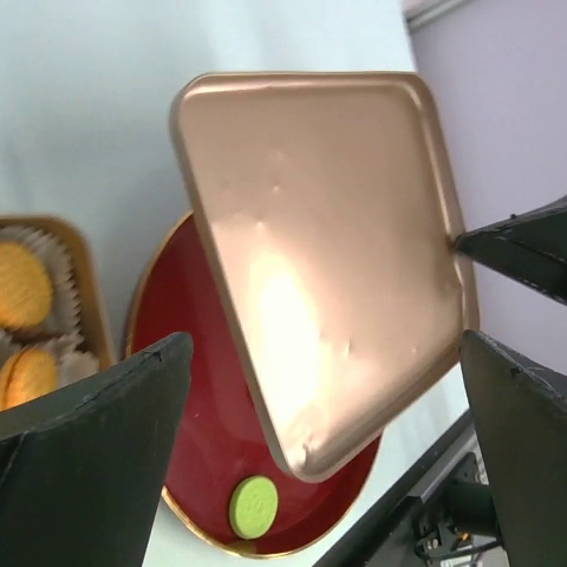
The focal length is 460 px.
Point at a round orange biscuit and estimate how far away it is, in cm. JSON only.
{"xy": [7, 280], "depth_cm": 22.9}
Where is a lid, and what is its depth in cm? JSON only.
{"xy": [319, 176], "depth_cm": 24.2}
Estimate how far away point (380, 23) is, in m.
0.710
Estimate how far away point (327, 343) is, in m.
0.236
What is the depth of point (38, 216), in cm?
22.5
